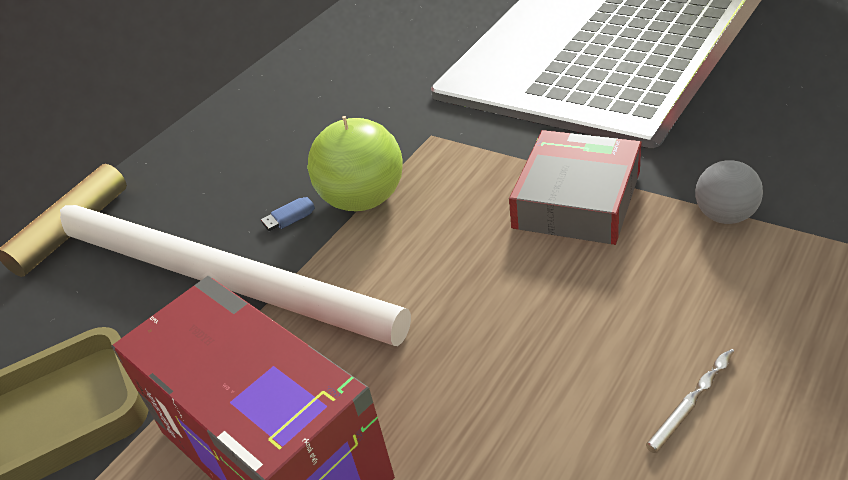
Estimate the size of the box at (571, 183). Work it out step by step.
True span ≈ 7.9 cm
Opposite edges: (519, 176), (632, 193)
Span in the image = √((632 - 519)² + (193 - 176)²) = 114 px
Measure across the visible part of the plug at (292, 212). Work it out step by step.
True span ≈ 4.0 cm
Opposite edges: (265, 226), (312, 202)
Span in the image = √((312 - 265)² + (226 - 202)²) = 53 px
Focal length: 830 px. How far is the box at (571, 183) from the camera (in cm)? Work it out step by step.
Distance = focal length × true span / span in the image = 830 × 7.9 / 114 = 57.5 cm
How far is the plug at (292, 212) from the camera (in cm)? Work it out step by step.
Distance = focal length × true span / span in the image = 830 × 4.0 / 53 = 62.6 cm
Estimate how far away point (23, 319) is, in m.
0.60
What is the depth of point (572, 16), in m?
0.79
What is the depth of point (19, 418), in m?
0.52
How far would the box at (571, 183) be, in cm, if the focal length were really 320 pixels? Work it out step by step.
Distance = focal length × true span / span in the image = 320 × 7.9 / 114 = 22.2 cm
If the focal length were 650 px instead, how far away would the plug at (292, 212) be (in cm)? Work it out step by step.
Distance = focal length × true span / span in the image = 650 × 4.0 / 53 = 49.1 cm
